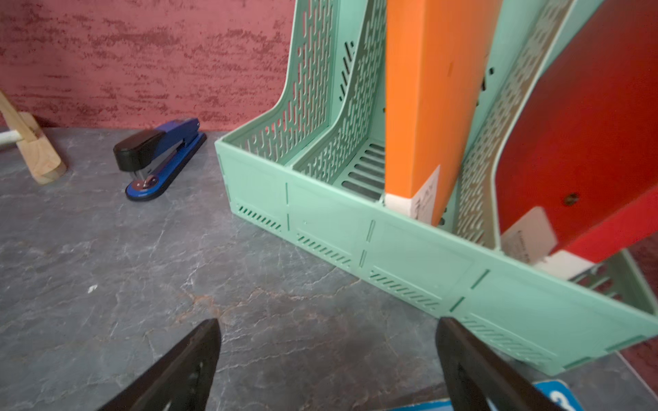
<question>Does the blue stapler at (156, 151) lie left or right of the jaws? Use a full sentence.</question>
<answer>The blue stapler at (156, 151) is positioned to the gripper's left.</answer>
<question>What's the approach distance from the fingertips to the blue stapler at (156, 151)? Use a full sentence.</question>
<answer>Depth-wise, along the approach, the blue stapler at (156, 151) lies in front of the fingers by 21.8cm.</answer>
